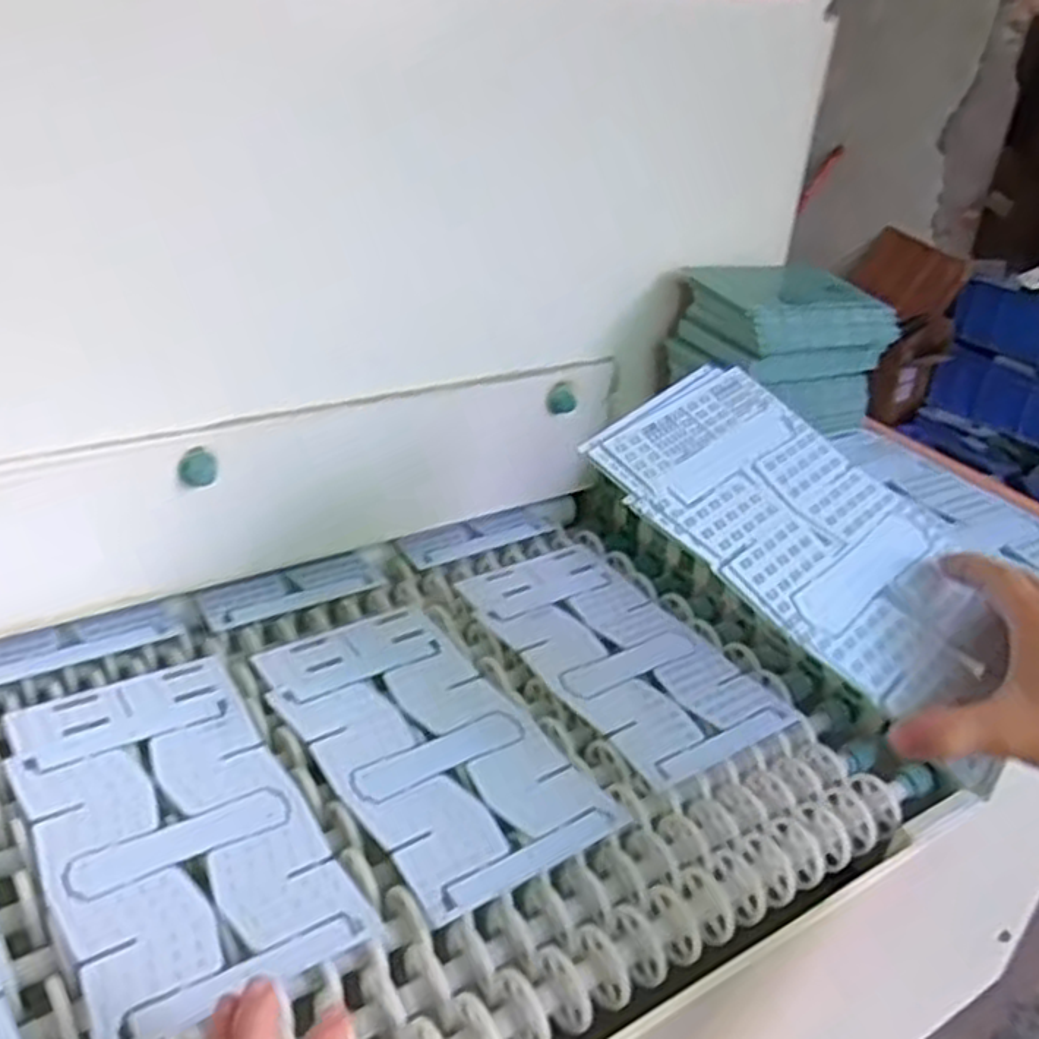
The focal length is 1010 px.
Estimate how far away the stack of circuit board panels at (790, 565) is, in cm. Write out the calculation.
Edges: (647, 400), (982, 694)
Real size ≈ 23.6 cm
Size in pixels = √((982 - 647)² + (694 - 400)²) = 446 px
Depth = focal length × real size / size in pixels = 1010 × 23.6 / 446 = 53.4 cm
